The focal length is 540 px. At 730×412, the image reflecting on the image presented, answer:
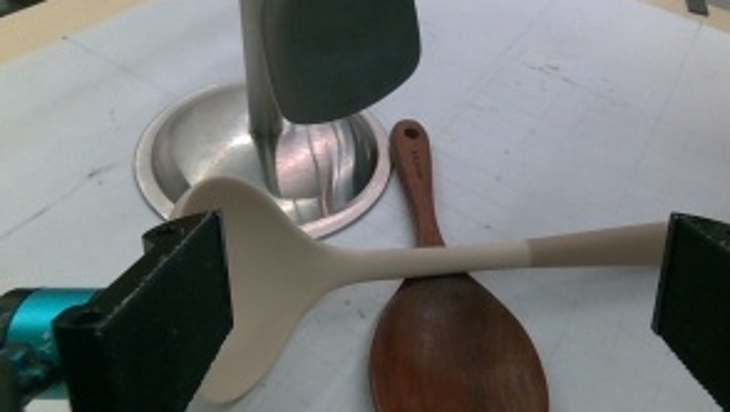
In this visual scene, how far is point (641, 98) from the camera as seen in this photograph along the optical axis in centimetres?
40.5

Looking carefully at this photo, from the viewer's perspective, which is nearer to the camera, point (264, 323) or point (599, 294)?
point (264, 323)

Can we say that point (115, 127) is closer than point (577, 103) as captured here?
Yes

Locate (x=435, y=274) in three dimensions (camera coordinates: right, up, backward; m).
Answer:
(0.034, -0.032, -0.254)

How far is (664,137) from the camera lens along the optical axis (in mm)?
373

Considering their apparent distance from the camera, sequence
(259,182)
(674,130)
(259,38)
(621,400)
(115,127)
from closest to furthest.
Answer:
(621,400), (259,38), (259,182), (115,127), (674,130)

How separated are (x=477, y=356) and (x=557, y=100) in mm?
232

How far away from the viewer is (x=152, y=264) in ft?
0.249

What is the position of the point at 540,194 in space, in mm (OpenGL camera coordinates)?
(106, 7, -322)

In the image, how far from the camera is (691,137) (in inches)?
14.82

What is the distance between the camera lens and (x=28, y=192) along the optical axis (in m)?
0.291

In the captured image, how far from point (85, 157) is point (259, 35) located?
0.129m

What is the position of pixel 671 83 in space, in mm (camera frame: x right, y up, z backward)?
(248, 100, -424)

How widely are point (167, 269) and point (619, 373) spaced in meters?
0.233

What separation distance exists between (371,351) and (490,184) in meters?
0.140

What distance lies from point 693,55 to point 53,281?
0.507m

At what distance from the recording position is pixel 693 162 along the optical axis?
35.8 centimetres

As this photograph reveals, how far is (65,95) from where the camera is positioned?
347 mm

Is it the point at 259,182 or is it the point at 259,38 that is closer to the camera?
the point at 259,38

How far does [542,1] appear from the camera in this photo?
1.638 feet

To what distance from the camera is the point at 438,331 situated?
239 millimetres

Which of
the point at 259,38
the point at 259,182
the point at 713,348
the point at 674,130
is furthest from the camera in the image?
the point at 674,130

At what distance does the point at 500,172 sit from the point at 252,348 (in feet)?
0.607
